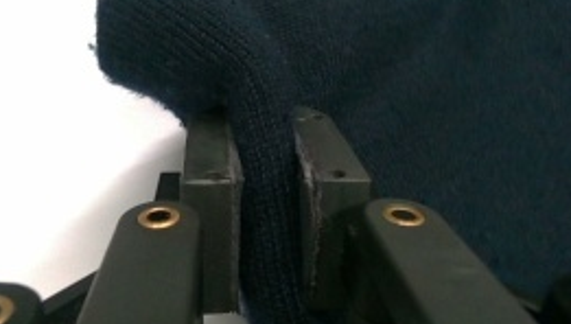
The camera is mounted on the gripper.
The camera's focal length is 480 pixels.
Relative to the camera, the surface at <130, 123> sits at a depth of 15.3cm.
The straight-line distance between the surface at <228, 42> and the surface at <114, 193> is 6.6cm.
The range from the camera to the surface at <228, 42> is 10.1cm.
